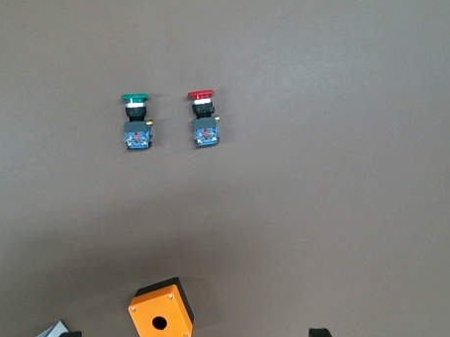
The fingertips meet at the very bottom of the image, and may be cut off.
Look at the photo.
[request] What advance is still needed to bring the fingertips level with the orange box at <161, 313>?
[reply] The orange box at <161, 313> is 38.0 cm ahead.
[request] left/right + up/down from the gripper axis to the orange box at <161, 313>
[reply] It's 7.4 cm to the left and 15.6 cm down in the gripper's frame.
